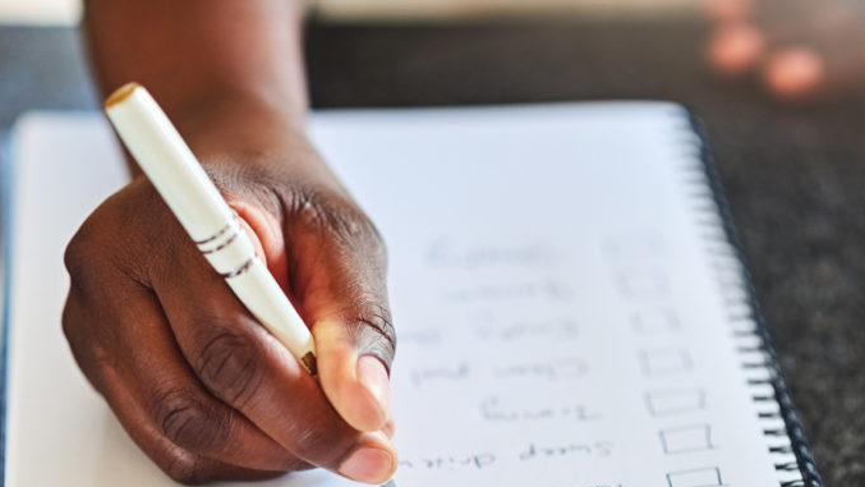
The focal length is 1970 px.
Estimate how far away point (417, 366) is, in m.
0.570
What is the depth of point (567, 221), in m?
0.630
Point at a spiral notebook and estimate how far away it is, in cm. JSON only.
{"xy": [509, 479], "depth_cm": 53.3}
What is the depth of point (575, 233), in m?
0.625
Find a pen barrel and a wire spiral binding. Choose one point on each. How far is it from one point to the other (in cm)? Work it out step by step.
Pen barrel: pixel (207, 216), depth ≈ 48.7 cm
Wire spiral binding: pixel (780, 421), depth ≈ 55.4 cm
Offset in the image plane ≈ 16.4 cm
Depth offset = 55.4 - 48.7 = 6.7 cm
Total distance = sqrt(offset in the image plane^2 + depth offset^2) = sqrt(16.4^2 + 6.7^2) = 17.7 cm
